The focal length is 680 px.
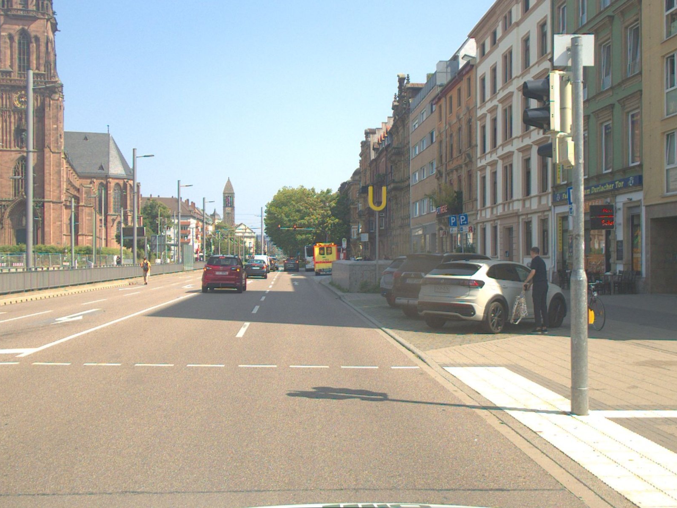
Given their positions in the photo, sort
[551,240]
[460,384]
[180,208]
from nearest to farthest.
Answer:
[460,384], [551,240], [180,208]

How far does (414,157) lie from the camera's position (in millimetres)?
75112

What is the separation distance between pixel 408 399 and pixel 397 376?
1.56 m

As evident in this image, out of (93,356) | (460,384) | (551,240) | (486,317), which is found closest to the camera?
(460,384)

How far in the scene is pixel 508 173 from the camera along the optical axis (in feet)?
140

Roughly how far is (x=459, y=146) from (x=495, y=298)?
4274 centimetres

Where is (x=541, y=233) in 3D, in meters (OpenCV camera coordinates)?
(11.25, -1.08, 37.77)

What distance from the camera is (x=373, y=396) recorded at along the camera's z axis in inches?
297

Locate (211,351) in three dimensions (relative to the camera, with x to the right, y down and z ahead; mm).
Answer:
(-2015, 1473, 10850)

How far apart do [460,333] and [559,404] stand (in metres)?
6.41

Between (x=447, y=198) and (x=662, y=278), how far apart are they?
93.8ft

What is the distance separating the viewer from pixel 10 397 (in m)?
7.04

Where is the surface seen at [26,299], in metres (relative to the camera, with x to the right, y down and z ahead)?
(-11.91, 1.67, 26.08)

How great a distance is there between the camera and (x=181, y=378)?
8392mm

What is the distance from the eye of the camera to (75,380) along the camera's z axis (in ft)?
26.4

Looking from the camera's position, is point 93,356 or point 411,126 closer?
point 93,356

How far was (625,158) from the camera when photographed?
92.7 feet

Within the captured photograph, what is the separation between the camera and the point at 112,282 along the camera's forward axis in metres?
40.9

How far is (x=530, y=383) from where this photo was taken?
27.2 feet

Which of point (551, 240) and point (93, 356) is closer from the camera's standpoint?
point (93, 356)

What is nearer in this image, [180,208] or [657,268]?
[657,268]

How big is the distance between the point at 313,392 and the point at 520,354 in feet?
15.2

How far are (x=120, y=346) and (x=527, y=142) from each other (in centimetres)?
3283
